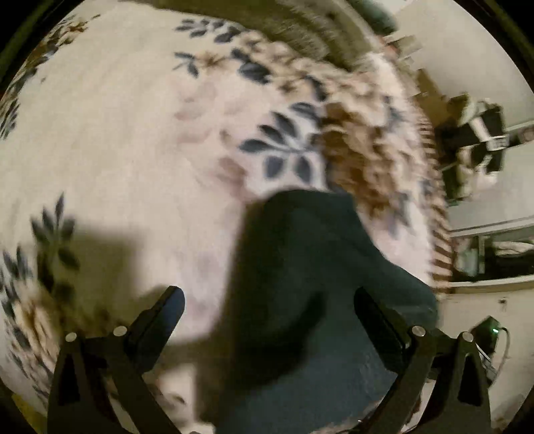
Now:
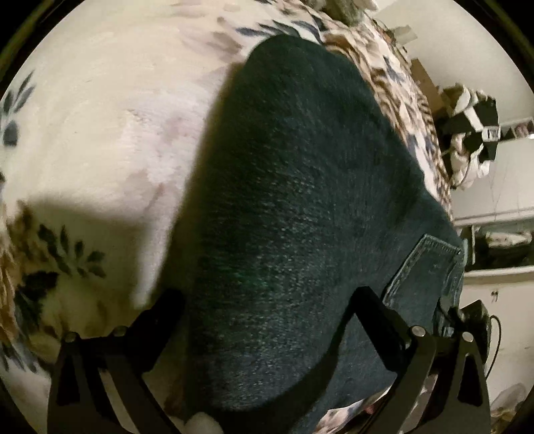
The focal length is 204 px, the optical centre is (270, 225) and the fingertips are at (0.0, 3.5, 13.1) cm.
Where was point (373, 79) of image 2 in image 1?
[371, 143]
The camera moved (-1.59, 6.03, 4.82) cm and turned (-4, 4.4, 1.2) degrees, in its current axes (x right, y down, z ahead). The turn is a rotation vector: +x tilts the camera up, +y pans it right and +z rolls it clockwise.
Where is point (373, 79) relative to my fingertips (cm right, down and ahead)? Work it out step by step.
Match in image 1: (371, 143)
Lens distortion: too large to triangulate
Estimated depth ≈ 18.5 cm
Right of the camera ≈ 13.2 cm
Down from the camera ≈ -18.6 cm
From the fingertips = (right, down, depth) - fingertips = (13.2, -18.6, 18.5) - (0.0, 3.5, 13.1) = (13.2, -22.1, 5.4) cm
Between the fingers? no
